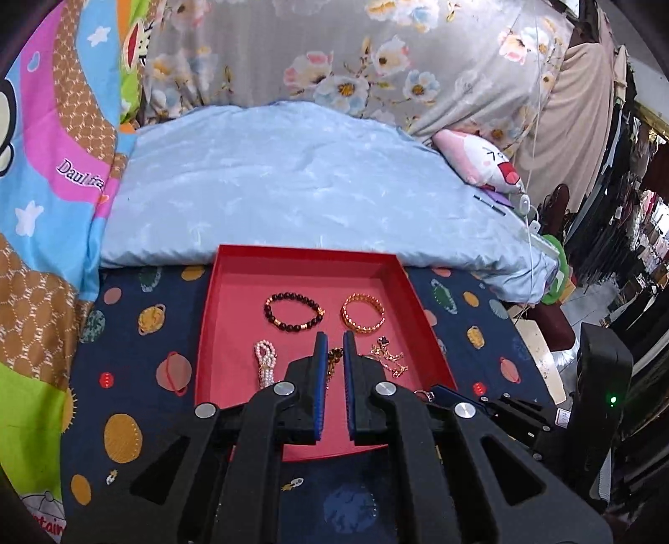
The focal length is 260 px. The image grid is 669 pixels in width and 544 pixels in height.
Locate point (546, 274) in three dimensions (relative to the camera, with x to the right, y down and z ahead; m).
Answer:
(0.667, 0.009, 0.607)

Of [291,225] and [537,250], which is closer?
[291,225]

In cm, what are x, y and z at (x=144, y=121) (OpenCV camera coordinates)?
(-70.0, -55.1, 62.3)

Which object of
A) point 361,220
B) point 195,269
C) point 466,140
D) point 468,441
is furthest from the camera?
point 466,140

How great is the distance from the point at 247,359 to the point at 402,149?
95.3cm

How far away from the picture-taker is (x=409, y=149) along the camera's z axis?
94.3 cm

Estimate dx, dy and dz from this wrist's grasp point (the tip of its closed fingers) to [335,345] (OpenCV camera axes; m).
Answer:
(0.001, 0.050, 0.155)

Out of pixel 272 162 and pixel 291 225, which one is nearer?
pixel 291 225

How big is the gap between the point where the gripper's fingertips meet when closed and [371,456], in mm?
160

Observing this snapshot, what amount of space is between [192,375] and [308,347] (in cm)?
13.0

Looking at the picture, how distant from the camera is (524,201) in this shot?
564 millimetres

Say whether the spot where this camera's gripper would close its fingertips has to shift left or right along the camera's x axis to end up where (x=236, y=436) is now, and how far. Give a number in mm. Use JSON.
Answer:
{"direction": "left", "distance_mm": 30}

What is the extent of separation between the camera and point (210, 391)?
8.19 inches

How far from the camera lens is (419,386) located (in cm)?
26.5

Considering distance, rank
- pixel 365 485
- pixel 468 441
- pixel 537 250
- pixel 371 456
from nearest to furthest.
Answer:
pixel 468 441, pixel 365 485, pixel 371 456, pixel 537 250

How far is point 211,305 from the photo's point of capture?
24.7 cm

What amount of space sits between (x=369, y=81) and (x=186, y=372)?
109.4 centimetres

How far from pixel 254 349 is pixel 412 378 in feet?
0.595

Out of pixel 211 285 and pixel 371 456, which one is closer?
pixel 371 456

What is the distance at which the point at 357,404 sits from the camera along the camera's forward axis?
0.074 meters

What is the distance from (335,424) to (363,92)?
3.595 ft

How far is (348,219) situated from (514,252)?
456 mm

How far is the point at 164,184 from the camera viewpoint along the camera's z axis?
1.206 feet

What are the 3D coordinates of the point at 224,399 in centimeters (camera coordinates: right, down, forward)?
(-10.6, 12.2, 21.0)

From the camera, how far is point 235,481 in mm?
39

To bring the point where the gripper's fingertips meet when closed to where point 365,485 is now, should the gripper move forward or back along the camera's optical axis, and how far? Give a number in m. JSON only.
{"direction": "forward", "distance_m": 0.044}

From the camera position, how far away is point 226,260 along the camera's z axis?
30.3 centimetres
